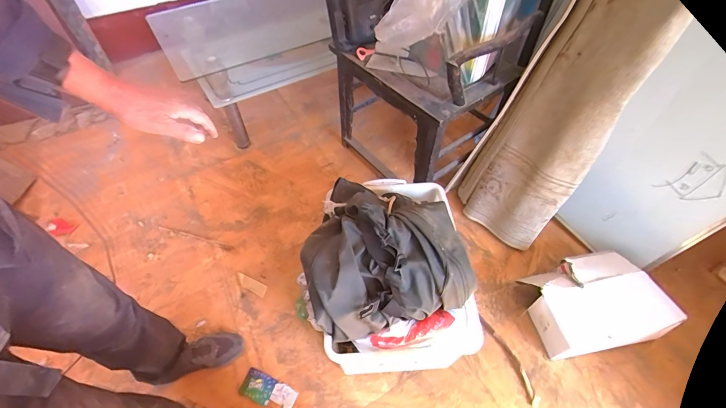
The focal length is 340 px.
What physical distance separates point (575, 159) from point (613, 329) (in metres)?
0.514

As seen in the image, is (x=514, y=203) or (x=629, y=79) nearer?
(x=629, y=79)

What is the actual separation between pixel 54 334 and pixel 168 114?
0.438 meters

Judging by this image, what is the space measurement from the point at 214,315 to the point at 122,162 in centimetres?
92.8

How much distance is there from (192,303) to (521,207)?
1.194 m

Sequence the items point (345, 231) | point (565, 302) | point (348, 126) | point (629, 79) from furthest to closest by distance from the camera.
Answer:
point (348, 126), point (565, 302), point (629, 79), point (345, 231)

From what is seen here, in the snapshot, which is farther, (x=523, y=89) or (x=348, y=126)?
(x=348, y=126)

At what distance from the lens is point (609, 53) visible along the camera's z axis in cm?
88.8

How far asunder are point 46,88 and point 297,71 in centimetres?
125.3

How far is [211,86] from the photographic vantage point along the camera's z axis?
138.3cm

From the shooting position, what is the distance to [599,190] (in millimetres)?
1216

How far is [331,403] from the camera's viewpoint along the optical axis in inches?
38.37

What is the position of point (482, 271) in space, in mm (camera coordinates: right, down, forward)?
(445, 252, 1253)

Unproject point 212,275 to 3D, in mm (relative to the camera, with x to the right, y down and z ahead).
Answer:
(-549, 259, 1228)

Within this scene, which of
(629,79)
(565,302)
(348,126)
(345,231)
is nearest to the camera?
(345,231)

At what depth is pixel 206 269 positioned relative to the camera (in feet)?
4.070

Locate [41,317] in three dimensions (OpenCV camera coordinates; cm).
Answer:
(-51.5, 18.2, 54.0)

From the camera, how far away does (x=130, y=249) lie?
127.5 centimetres

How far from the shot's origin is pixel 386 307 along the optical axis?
2.343ft

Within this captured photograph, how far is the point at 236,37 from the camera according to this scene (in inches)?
71.83

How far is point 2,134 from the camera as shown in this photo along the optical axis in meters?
1.572

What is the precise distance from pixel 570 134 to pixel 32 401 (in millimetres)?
1288

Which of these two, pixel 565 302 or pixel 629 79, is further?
pixel 565 302
